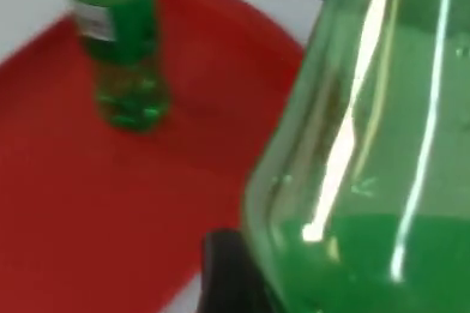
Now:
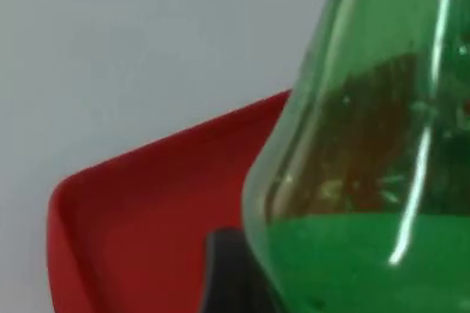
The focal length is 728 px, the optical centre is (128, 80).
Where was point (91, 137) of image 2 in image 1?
out of view
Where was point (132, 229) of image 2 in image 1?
out of view
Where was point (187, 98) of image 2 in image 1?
out of view
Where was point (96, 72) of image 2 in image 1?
out of view
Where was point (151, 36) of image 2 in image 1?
out of view
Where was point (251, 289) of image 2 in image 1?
on the gripper
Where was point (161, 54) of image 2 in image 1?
out of view
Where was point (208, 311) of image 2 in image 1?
on the gripper
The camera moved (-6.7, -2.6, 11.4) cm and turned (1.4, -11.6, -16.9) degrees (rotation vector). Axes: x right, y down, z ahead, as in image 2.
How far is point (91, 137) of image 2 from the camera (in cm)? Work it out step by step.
Match in image 1: out of view, so can't triangulate
Depth ≈ 55.7 cm
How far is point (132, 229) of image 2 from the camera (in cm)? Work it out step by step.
Match in image 1: out of view, so can't triangulate
Depth ≈ 49.4 cm
